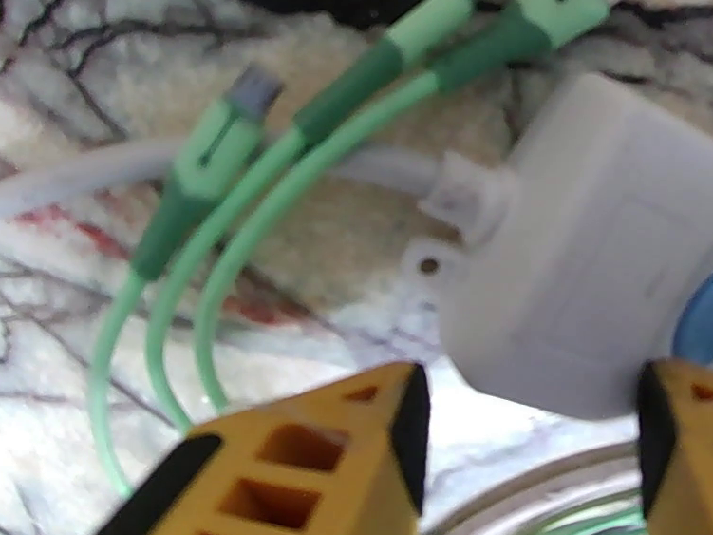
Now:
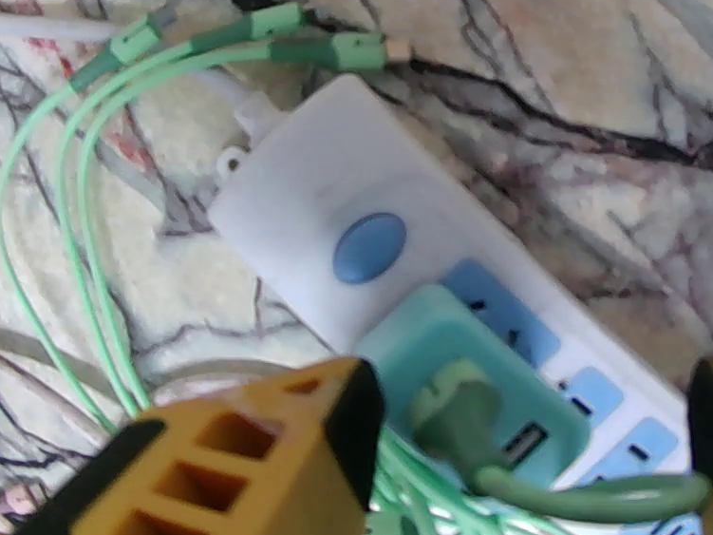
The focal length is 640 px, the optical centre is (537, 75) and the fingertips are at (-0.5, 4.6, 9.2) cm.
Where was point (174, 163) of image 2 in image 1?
[344, 301]
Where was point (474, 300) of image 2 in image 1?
out of view
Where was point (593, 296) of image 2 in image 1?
out of view
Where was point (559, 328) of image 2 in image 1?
out of view
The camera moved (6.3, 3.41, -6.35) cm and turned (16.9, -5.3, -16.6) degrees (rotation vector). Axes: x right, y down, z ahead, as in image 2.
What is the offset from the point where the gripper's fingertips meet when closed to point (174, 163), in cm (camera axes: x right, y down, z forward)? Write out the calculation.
Same point in image 1: (344, 301)
Lens distortion: small
With the camera's turn undone = (344, 301) rotated by (-16.9, 5.3, 16.6) degrees = (291, 462)
Shift in y = 462 - 163 = 299 px
Pixels from centre = 462 - 75 = 387 px
Depth = (focal length · move down - pixels from centre · move ahead) / shift = (640 · 3.41 - 387 · (-6.35)) / 299 = (2182.4 - (-2457.45)) / 299 = 4639.85 / 299 = 15.5 cm
Right of the camera ≈ -10.2 cm
Down from the camera ≈ 2.5 cm
From the fingertips = (right, down, depth) - fingertips = (-10.2, 2.5, 15.5) - (-0.5, 4.6, 9.2) = (-9.7, -2.1, 6.3) cm
Would the fingertips close on that exact spot? no
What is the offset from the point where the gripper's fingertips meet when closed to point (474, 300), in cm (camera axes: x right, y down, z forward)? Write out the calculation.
Same point in image 1: out of view, so can't triangulate
Depth ≈ 14.3 cm
Right of the camera ≈ -1.5 cm
Down from the camera ≈ 5.3 cm
From the fingertips = (right, down, depth) - fingertips = (-1.5, 5.3, 14.3) - (-0.5, 4.6, 9.2) = (-1.0, 0.7, 5.1) cm
Would the fingertips close on that exact spot? no
